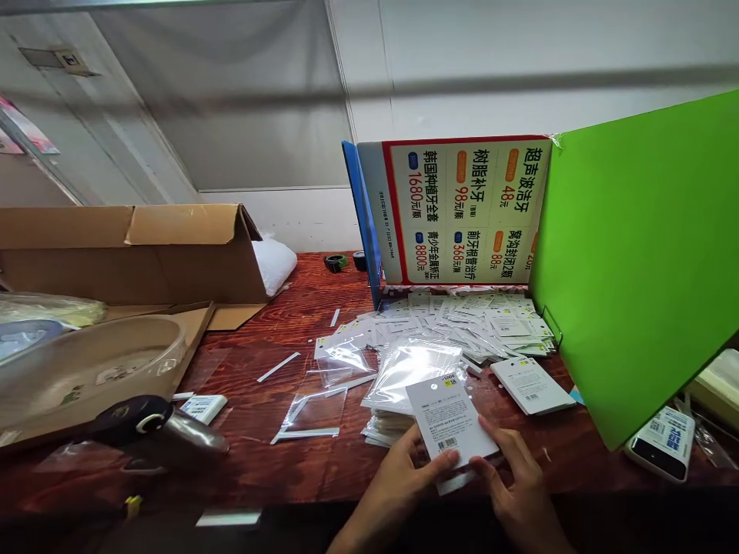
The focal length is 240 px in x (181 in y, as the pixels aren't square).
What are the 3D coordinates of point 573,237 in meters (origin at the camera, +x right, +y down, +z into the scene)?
(0.412, -0.107, 0.413)

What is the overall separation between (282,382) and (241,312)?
0.474 m

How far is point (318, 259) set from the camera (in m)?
1.466

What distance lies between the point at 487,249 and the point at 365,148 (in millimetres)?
521

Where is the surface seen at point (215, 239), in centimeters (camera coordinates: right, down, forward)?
(-46.3, -15.9, 90.3)

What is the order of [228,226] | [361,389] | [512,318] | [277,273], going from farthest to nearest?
[277,273] → [228,226] → [512,318] → [361,389]

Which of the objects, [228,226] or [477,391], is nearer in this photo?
[477,391]

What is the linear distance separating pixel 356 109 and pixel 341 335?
1.814 meters

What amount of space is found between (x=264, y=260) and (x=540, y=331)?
3.528ft

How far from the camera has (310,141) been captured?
1767 millimetres

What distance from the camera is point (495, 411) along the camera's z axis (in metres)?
0.440

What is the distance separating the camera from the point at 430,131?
1.524 m

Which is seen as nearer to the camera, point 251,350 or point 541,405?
point 541,405

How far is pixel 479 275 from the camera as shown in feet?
2.719

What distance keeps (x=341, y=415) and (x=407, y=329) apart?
0.291 metres

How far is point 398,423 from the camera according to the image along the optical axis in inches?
16.81

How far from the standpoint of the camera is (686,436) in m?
0.300

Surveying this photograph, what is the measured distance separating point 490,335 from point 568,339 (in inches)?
6.92

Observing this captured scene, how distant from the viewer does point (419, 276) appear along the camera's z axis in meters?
0.899

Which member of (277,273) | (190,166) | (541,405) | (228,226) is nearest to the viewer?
(541,405)

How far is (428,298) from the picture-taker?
84.2 centimetres

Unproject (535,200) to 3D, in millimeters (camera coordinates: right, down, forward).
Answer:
(474, -294, 606)

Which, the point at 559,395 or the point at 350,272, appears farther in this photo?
the point at 350,272
